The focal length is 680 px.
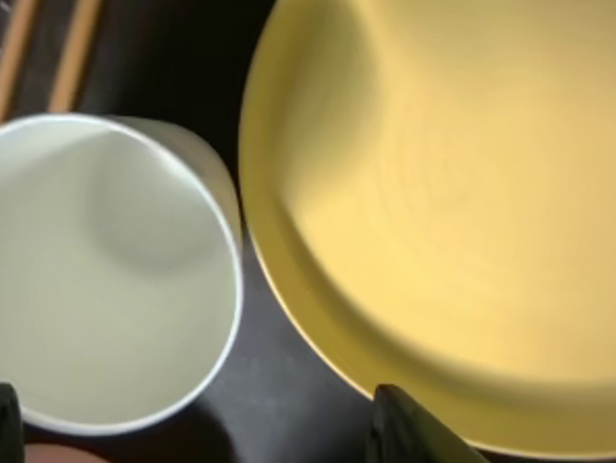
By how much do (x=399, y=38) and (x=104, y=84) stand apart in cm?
9.6

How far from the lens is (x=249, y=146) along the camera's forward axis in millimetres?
205

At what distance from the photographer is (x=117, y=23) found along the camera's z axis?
21.2 centimetres

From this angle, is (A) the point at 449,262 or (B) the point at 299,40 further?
(A) the point at 449,262

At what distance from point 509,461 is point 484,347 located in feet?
0.14

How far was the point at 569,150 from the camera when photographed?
219 mm

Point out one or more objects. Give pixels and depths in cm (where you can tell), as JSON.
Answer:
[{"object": "chopsticks", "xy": [90, 3], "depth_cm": 20.9}, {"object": "cup", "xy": [79, 273]}]

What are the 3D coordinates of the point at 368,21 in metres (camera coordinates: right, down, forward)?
(0.018, -0.064, 0.208)

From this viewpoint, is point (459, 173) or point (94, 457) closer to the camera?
point (459, 173)

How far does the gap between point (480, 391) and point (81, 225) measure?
14.3 cm

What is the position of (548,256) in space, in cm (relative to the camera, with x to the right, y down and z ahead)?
(7.4, 0.7, 22.7)

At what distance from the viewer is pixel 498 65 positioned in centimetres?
21.3

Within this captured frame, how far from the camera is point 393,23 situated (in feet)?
0.69

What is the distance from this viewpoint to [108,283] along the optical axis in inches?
8.73

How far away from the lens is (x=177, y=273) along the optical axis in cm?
23.1

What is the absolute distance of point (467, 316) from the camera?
23.3 cm

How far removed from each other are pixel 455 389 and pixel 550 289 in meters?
0.04

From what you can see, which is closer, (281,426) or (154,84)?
(154,84)
